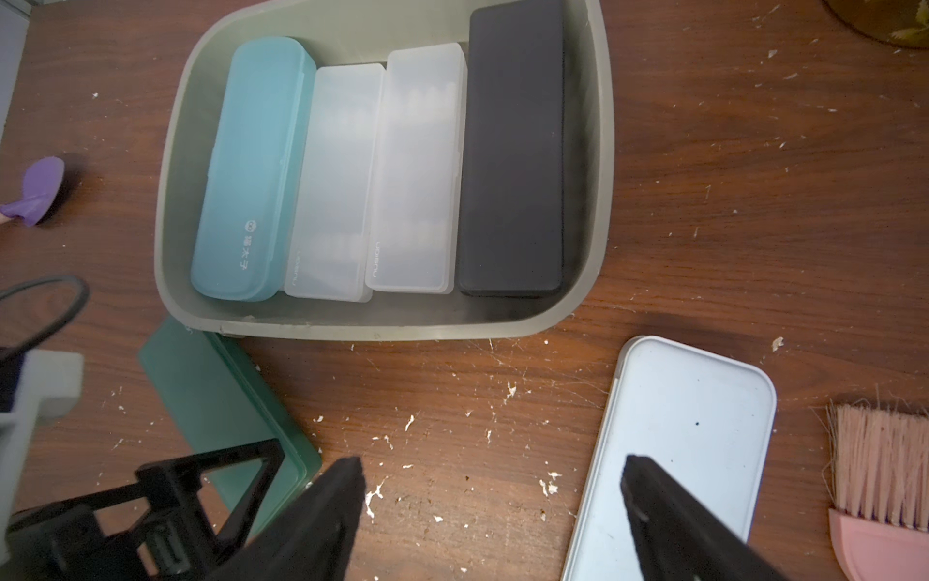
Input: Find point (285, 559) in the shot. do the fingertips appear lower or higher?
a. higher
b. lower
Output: a. higher
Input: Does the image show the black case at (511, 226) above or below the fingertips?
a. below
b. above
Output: b. above
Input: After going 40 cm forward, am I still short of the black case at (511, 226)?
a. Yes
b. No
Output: b. No
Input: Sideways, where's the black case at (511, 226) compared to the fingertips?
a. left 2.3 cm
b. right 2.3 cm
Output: b. right 2.3 cm
